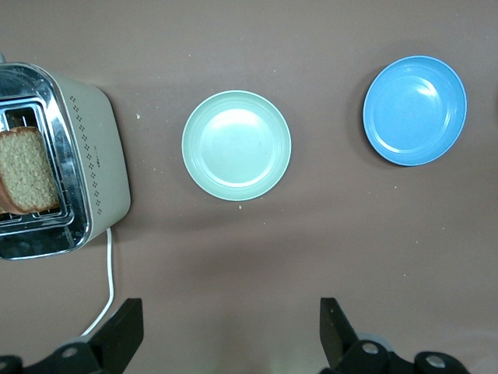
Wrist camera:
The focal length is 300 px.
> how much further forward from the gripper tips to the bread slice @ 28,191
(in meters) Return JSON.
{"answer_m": 0.208}
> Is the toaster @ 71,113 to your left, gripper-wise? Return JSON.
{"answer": true}
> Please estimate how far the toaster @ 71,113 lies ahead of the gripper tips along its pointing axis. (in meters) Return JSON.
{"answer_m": 0.243}
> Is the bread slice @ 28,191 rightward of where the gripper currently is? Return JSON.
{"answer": false}
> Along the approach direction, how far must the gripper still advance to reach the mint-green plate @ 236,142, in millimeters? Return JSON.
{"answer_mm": 414}
